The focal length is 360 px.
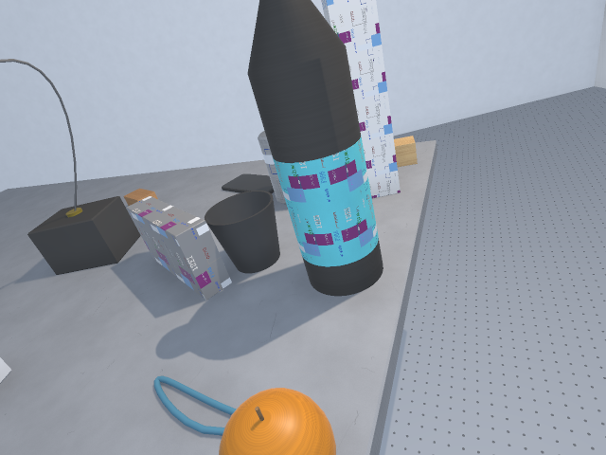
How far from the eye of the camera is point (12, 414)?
14.05 inches

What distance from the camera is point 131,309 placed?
18.33 inches

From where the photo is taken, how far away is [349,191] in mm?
335

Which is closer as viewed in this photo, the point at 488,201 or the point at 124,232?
the point at 124,232

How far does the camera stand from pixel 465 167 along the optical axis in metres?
2.257

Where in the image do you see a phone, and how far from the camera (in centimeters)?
(249, 184), 73.8 centimeters

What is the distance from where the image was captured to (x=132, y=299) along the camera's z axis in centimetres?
48.7

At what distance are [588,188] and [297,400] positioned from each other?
2070mm

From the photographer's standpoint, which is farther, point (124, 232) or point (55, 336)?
point (124, 232)

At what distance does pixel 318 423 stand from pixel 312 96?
233 millimetres

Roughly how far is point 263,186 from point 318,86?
432 mm

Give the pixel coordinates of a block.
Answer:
[405, 151]

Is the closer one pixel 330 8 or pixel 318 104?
pixel 318 104

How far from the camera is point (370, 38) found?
457mm

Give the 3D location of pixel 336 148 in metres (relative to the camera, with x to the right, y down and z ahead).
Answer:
(0.029, -0.068, 0.313)

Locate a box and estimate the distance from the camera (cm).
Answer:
[181,245], 40.4 cm

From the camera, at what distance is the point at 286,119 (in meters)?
0.301

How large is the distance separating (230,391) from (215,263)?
16.3 cm

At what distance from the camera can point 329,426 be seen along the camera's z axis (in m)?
0.225

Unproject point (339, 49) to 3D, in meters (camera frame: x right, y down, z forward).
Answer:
(0.029, -0.142, 0.290)
